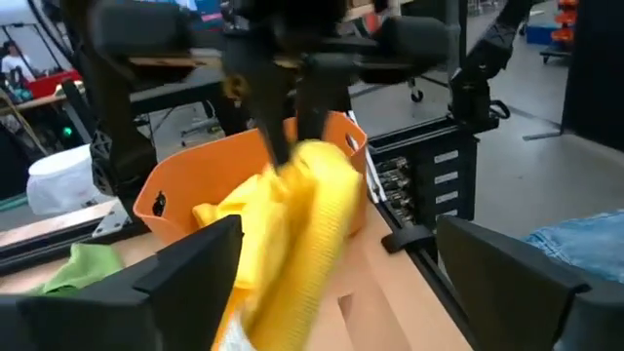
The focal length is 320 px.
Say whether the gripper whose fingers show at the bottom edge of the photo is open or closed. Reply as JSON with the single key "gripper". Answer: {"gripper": "open"}
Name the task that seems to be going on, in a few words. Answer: Handling cloths from a bin
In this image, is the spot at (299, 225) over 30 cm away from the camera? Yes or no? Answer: No
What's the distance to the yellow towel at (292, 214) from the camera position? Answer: 15.7 cm
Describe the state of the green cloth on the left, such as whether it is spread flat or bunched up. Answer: Bunched up
